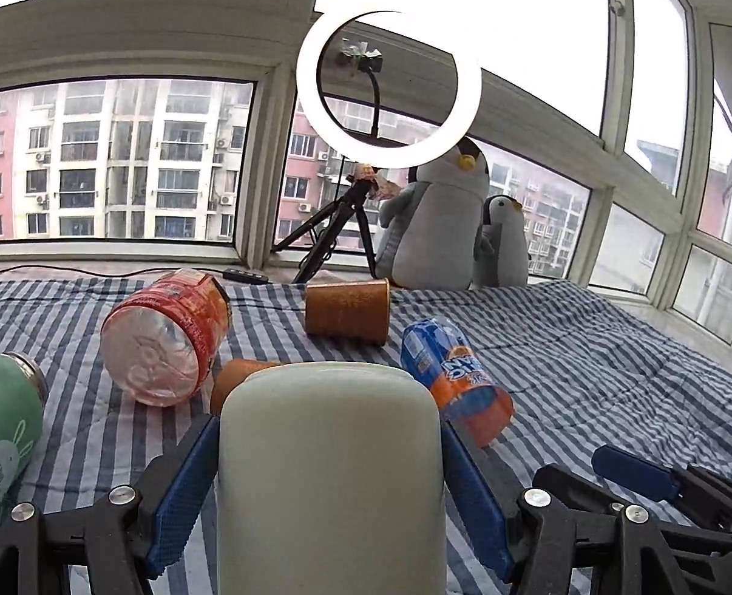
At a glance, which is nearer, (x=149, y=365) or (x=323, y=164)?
(x=149, y=365)

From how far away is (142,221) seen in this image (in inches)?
20.79

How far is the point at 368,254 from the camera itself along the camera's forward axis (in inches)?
24.49

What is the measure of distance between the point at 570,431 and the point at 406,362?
0.600 feet

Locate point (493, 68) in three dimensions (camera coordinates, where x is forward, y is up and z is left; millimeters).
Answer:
(659, 491, -283)

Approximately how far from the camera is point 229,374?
0.214 metres

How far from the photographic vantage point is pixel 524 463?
25.6cm

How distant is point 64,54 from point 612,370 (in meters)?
0.926

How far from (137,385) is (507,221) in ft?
2.214

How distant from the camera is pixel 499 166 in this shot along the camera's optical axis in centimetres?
75.0

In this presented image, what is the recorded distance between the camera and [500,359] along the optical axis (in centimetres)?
42.6

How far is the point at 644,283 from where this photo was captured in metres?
1.259

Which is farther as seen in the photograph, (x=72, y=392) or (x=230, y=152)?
(x=230, y=152)

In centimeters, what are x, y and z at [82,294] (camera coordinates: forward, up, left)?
(34.7, 0.9, 33.1)

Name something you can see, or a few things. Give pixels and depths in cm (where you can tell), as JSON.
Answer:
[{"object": "clear red-labelled jar", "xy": [165, 337]}, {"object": "tall white cup", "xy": [332, 513], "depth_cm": 7.7}]

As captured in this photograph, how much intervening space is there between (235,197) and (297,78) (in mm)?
223

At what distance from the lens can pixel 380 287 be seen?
0.374 meters

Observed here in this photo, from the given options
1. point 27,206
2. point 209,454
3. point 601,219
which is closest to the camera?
point 209,454
